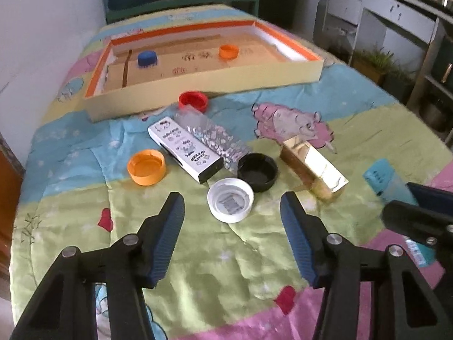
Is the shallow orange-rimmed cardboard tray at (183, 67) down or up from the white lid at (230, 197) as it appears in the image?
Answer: up
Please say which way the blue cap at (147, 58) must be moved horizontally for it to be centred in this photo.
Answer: right
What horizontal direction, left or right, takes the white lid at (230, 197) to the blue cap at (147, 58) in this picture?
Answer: left
